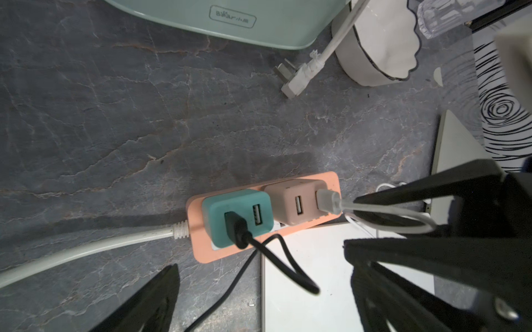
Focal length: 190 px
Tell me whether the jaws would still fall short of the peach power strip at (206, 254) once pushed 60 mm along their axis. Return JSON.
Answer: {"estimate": false}
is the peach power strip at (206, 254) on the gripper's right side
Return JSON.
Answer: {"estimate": false}
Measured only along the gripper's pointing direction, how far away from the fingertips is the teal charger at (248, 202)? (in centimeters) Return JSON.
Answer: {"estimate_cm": 3.2}
